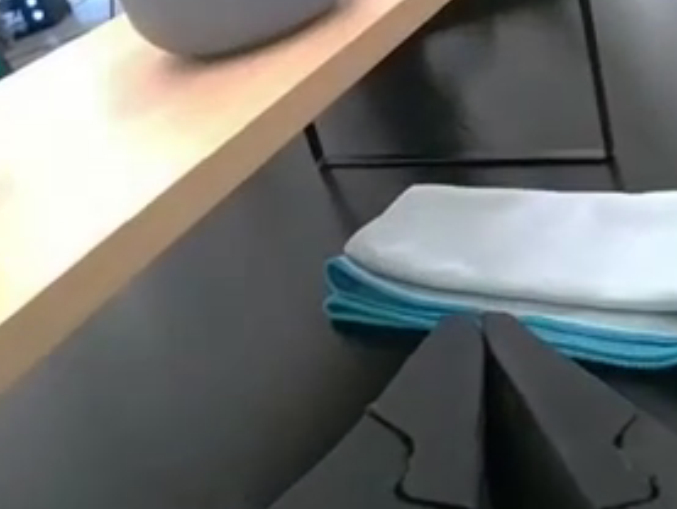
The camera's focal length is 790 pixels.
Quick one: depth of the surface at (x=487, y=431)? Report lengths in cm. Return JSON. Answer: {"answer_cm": 8.8}
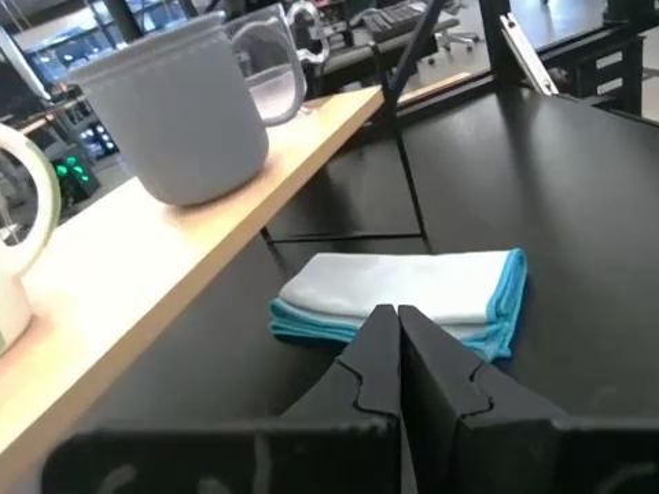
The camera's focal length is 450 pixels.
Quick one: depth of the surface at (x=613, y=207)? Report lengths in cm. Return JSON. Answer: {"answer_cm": 35.9}
